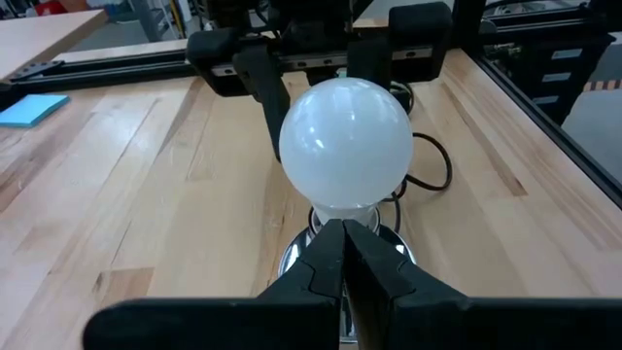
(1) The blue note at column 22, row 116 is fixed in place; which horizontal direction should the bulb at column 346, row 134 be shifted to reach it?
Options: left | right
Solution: left
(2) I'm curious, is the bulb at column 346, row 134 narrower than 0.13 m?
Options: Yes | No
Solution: Yes
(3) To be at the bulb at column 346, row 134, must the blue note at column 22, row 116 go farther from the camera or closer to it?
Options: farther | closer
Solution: closer
